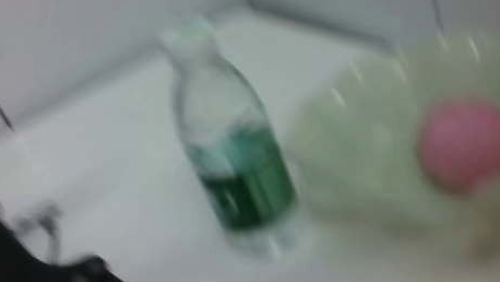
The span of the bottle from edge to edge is 2.3 in.
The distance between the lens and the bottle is 16.8 in.
